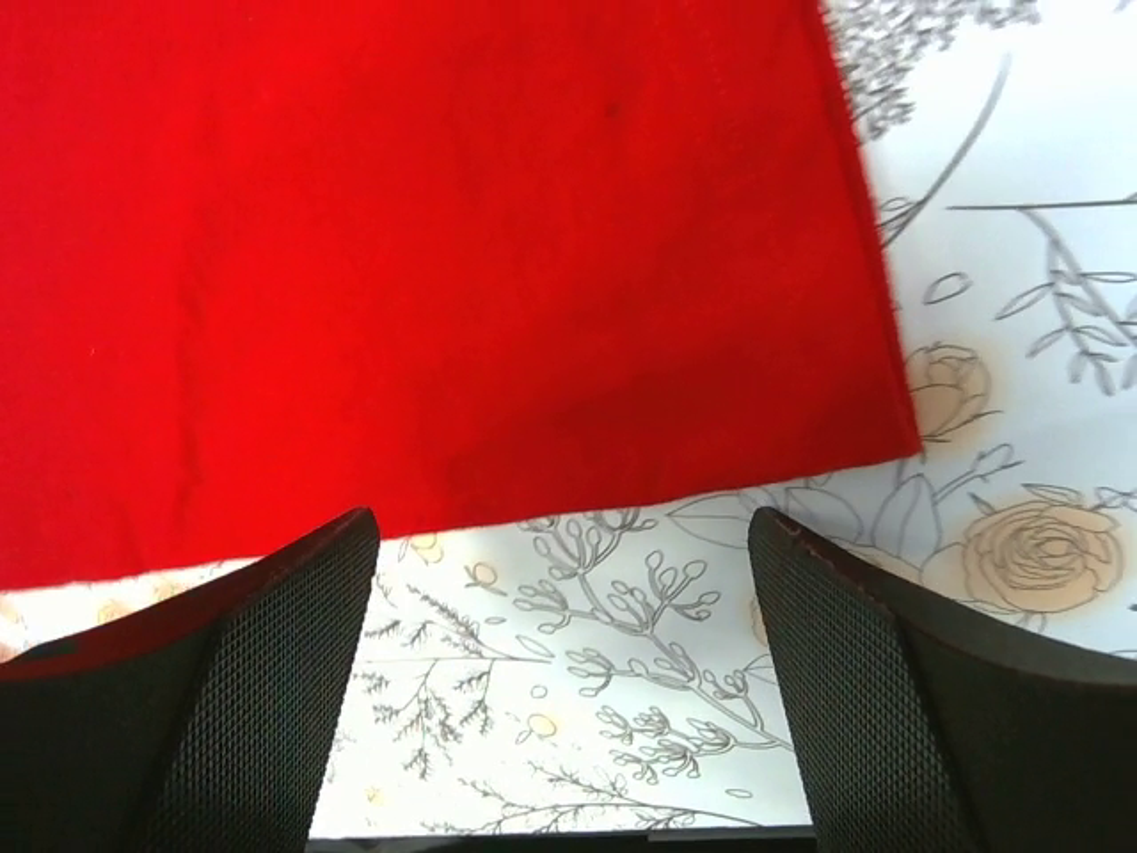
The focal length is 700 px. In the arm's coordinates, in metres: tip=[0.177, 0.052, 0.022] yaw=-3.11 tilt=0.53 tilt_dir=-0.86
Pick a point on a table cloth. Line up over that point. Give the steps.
Table cloth: pixel (565, 674)
Going straight down, the gripper lands at: (587, 487)
Gap right in the picture ~ -0.006 m
Gap up in the picture ~ -0.063 m
Picture right, in the arm's axes = (cos(yaw), sin(yaw)) = (cos(-3.11), sin(-3.11)) = (-1.000, -0.032)
Picture up, in the arm's axes = (-sin(yaw), cos(yaw)) = (0.032, -1.000)
Move = gap right * picture right + gap up * picture up = -0.006 * (-1.000, -0.032) + (-0.063) * (0.032, -1.000) = (0.004, 0.063) m
Goal = tip + move = (0.177, 0.052) + (0.004, 0.063) = (0.181, 0.115) m
Distance to move = sqrt(0.004**2 + 0.063**2) = 0.063 m
Lined up to begin with (within 0.02 m)? 0.063 >= 0.02, so no
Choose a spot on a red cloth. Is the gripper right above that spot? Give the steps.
Red cloth: pixel (459, 262)
Going straight down, the gripper lands at: (587, 487)
Gap right in the picture ~ -0.028 m
Gap up in the picture ~ 0.050 m
Picture right, in the arm's axes = (cos(yaw), sin(yaw)) = (cos(-3.11), sin(-3.11)) = (-1.000, -0.032)
Picture up, in the arm's axes = (-sin(yaw), cos(yaw)) = (0.032, -1.000)
Move = gap right * picture right + gap up * picture up = -0.028 * (-1.000, -0.032) + 0.050 * (0.032, -1.000) = (0.030, -0.049) m
Goal = tip + move = (0.177, 0.052) + (0.030, -0.049) = (0.207, 0.003) m
Distance to move = sqrt(0.030**2 + (-0.049)**2) = 0.057 m
Lined up (within 0.02 m)? 0.057 >= 0.02, so no
